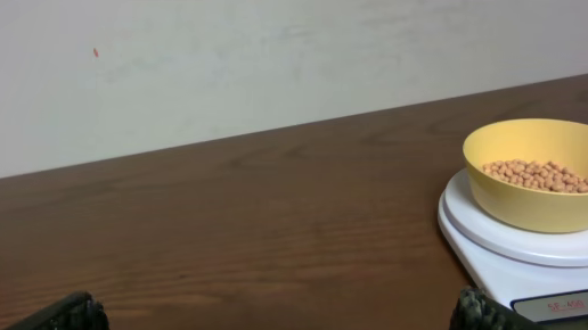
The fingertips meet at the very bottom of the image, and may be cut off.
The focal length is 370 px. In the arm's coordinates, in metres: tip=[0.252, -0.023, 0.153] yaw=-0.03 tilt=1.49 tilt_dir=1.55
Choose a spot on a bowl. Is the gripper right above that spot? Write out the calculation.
Bowl: pixel (586, 148)
Spot straight below the gripper: below the picture
Error right in the picture ≈ 0.249 m
Error up in the picture ≈ 0.217 m
Picture right, in the arm's axes = (cos(yaw), sin(yaw)) = (cos(-0.03), sin(-0.03)) = (1.000, -0.030)
Picture up, in the arm's axes = (-sin(yaw), cos(yaw)) = (0.030, 1.000)
Move = error right × picture right + error up × picture up = 0.249 × (1.000, -0.030) + 0.217 × (0.030, 1.000) = (0.256, 0.210) m
Goal = tip + move = (0.252, -0.023) + (0.256, 0.210) = (0.508, 0.187) m
Length of the move = √(0.256² + 0.210²) = 0.331 m
Lined up (within 0.02 m)? 0.331 ≥ 0.02, so no
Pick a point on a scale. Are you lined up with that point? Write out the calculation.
Scale: pixel (563, 277)
Spot straight below the gripper: below the picture
Error right in the picture ≈ 0.182 m
Error up in the picture ≈ 0.124 m
Picture right, in the arm's axes = (cos(yaw), sin(yaw)) = (cos(-0.03), sin(-0.03)) = (1.000, -0.030)
Picture up, in the arm's axes = (-sin(yaw), cos(yaw)) = (0.030, 1.000)
Move = error right × picture right + error up × picture up = 0.182 × (1.000, -0.030) + 0.124 × (0.030, 1.000) = (0.186, 0.119) m
Goal = tip + move = (0.252, -0.023) + (0.186, 0.119) = (0.438, 0.096) m
Length of the move = √(0.186² + 0.119²) = 0.221 m
Lined up (within 0.02 m)? 0.221 ≥ 0.02, so no
